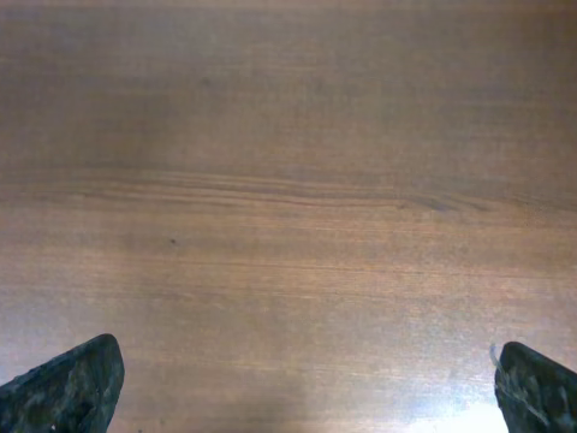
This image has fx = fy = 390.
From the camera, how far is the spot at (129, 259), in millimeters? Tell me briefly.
In this image, the depth of the spot at (129, 259) is roughly 448 millimeters.

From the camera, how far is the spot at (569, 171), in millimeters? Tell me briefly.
In this image, the depth of the spot at (569, 171) is roughly 436 millimeters.

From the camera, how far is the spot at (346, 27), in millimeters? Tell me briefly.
In this image, the depth of the spot at (346, 27) is roughly 506 millimeters.

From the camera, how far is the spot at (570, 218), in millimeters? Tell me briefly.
In this image, the depth of the spot at (570, 218) is roughly 423 millimeters.

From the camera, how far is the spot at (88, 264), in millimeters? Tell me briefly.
In this image, the depth of the spot at (88, 264) is roughly 450 millimeters.

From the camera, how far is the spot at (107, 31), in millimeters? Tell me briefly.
In this image, the depth of the spot at (107, 31) is roughly 528 millimeters.

